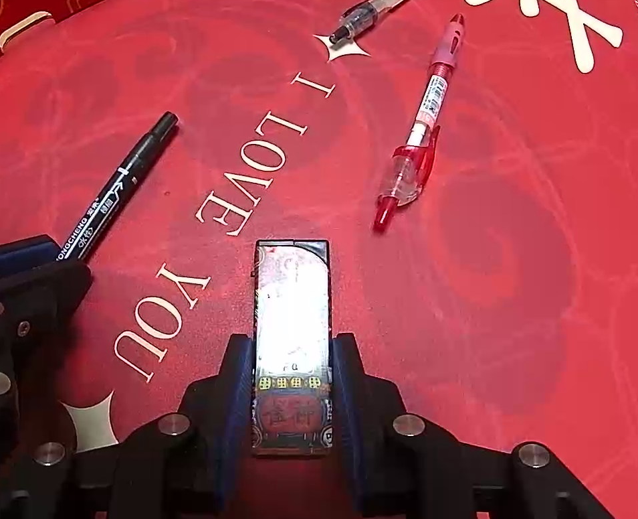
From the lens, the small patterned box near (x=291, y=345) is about 0.119 meters away.
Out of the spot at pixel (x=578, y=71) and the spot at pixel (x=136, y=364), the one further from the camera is the spot at pixel (x=578, y=71).
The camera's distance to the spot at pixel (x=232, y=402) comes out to 0.088 meters.
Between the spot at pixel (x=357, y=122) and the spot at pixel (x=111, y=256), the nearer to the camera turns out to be the spot at pixel (x=111, y=256).
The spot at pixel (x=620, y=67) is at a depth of 0.200 meters.
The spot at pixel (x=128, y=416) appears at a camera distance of 0.118 meters.
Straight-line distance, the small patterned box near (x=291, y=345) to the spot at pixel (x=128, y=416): 0.061 meters.
